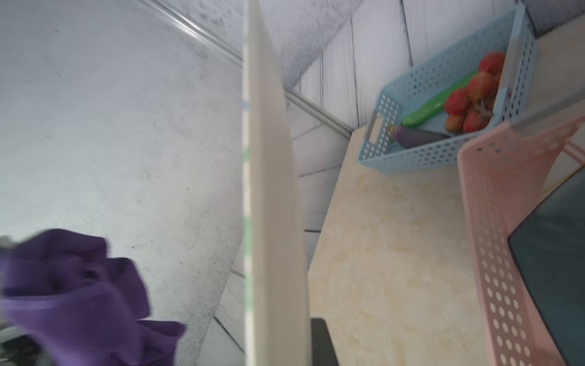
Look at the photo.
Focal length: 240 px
- Compare the depth of pixel (568, 61) and pixel (333, 70); which is closer to the camera?
- Pixel (568, 61).
- Distance, pixel (544, 117) to pixel (189, 63) in cm?
- 72.1 centimeters.
- What's the straight distance from pixel (16, 63) over to pixel (333, 70) in cm?
- 70.8 centimeters.
- Along the viewing direction, how far away is pixel (173, 131) in cm?
- 61.9 centimeters.
